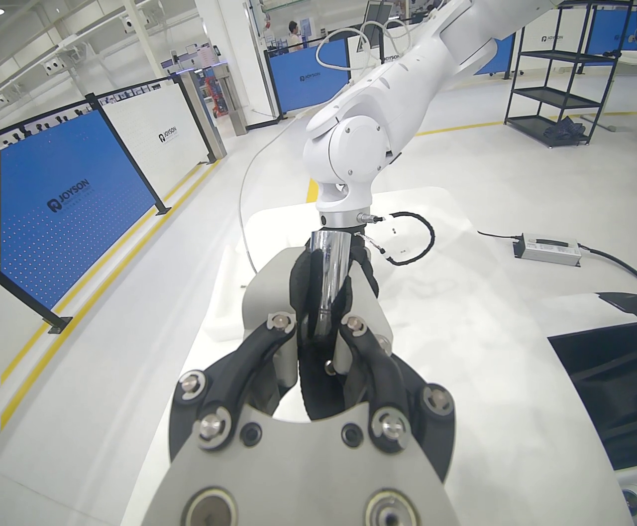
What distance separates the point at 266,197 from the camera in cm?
233.9

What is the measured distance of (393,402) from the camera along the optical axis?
65 mm

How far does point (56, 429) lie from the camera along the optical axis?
3.358ft

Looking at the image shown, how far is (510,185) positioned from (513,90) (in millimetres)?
1402

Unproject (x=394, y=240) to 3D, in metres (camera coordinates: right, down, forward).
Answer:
(0.209, -0.063, 0.556)

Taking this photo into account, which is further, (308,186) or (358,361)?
(308,186)

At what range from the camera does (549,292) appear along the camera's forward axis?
102.4 centimetres

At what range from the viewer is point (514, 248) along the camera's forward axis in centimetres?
124.9

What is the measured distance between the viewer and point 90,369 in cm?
125.7

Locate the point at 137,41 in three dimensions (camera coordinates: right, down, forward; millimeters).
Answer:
(-3181, -4299, 4109)

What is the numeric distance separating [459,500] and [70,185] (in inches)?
103.28

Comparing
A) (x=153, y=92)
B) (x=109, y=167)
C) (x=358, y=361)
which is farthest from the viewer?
(x=153, y=92)

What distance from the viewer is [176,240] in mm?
2108

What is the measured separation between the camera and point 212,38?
382.1 centimetres

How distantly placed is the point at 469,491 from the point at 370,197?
0.360 metres

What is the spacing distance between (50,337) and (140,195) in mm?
1485

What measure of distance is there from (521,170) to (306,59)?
4.130 meters

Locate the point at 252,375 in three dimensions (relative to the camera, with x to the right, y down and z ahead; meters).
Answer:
(-0.016, 0.034, 0.074)

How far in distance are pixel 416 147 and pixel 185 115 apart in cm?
294.2

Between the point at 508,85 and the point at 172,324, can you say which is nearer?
the point at 172,324

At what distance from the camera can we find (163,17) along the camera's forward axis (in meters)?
3.927

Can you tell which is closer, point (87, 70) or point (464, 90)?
point (464, 90)

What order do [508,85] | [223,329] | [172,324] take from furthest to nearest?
[508,85] → [172,324] → [223,329]
